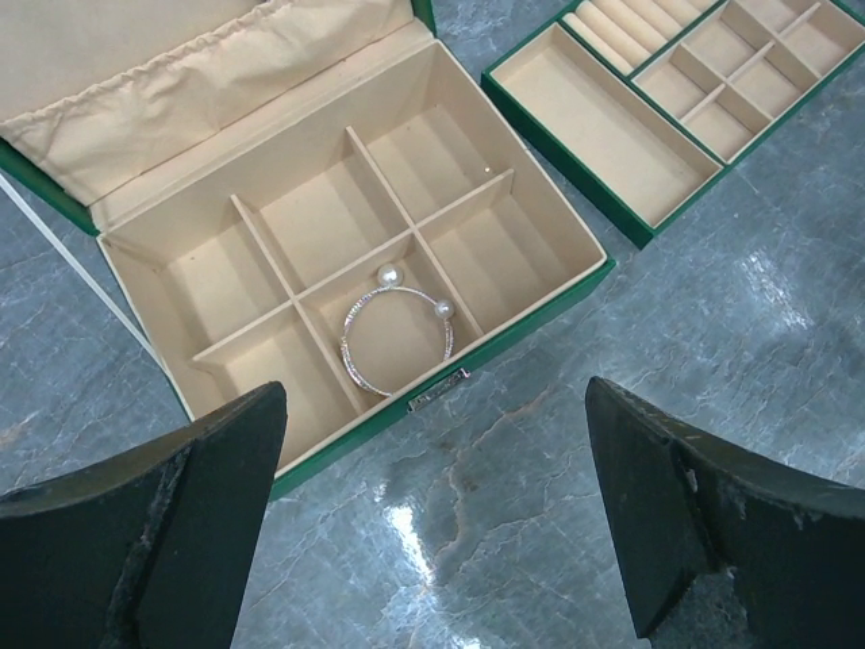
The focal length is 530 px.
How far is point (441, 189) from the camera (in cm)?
34.7
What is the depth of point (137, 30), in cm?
24.5
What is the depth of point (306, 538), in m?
0.306
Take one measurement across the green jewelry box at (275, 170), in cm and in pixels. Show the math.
Physical size ~ 21.2 cm
Opposite edges: (185, 44), (437, 394)
Apparent size = sqrt((437 - 185)**2 + (394 - 44)**2) = 431 px
